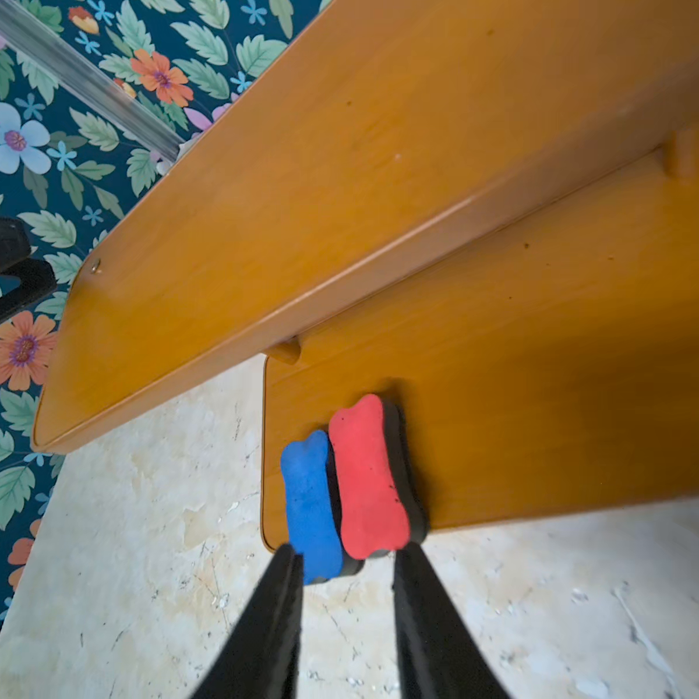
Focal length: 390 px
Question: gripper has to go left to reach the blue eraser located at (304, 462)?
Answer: Yes.

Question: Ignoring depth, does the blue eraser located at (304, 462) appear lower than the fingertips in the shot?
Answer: No.

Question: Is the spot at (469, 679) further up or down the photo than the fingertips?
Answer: Down.

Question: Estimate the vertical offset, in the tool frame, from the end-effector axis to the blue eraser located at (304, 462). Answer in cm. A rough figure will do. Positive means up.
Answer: -7

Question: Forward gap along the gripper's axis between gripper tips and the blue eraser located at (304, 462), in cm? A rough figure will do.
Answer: 11

